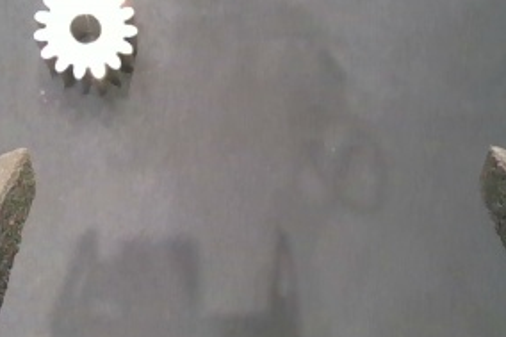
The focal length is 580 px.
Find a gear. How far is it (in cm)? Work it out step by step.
Pixel: (86, 32)
Opposite edges: (41, 26), (134, 43)
Size in the image = sqrt((134 - 41)^2 + (43 - 26)^2) = 95 px
Actual size ≈ 4.6 cm
Distance from the camera = focal length * actual size / size in the image = 580 * 4.6 / 95 = 28.1 cm
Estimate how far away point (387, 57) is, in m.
0.336
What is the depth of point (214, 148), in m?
0.322
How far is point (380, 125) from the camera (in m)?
0.333
